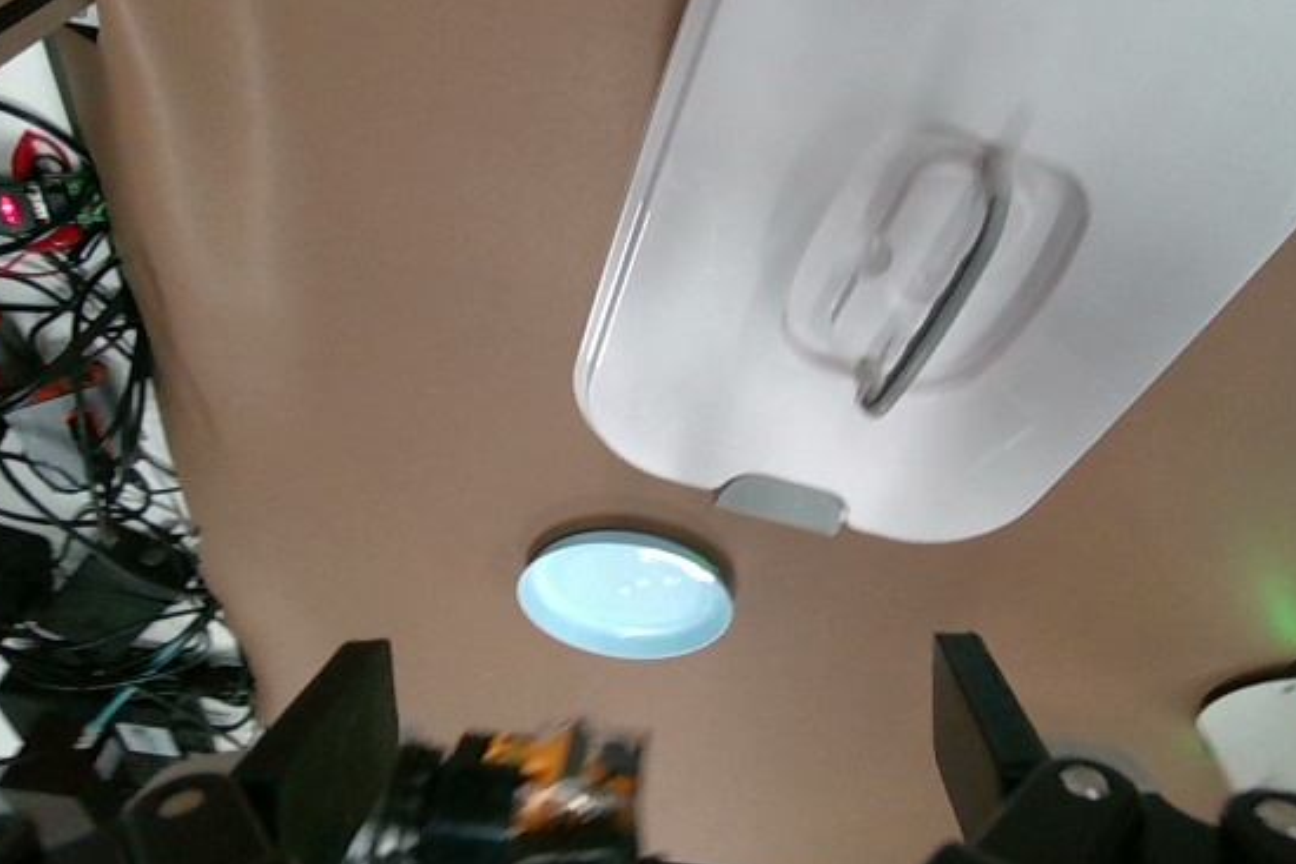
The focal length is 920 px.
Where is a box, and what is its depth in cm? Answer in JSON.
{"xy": [1094, 57], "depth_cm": 29.4}
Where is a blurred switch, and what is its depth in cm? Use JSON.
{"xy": [545, 780], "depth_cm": 23.8}
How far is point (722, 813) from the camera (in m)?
1.117
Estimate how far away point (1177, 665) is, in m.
0.820
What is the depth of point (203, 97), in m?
0.499
